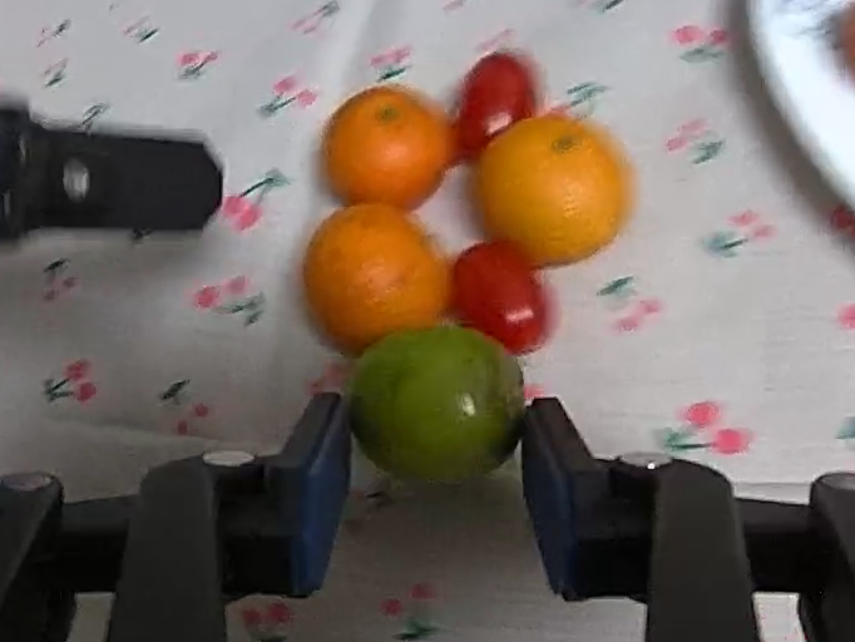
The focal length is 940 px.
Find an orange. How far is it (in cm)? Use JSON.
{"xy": [377, 275], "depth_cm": 19.4}
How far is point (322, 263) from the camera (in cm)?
19.9
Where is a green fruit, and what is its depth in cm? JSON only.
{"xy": [433, 399], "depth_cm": 14.0}
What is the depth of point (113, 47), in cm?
30.2
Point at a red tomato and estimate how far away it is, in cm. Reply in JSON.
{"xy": [495, 292], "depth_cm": 19.6}
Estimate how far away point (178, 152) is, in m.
0.167
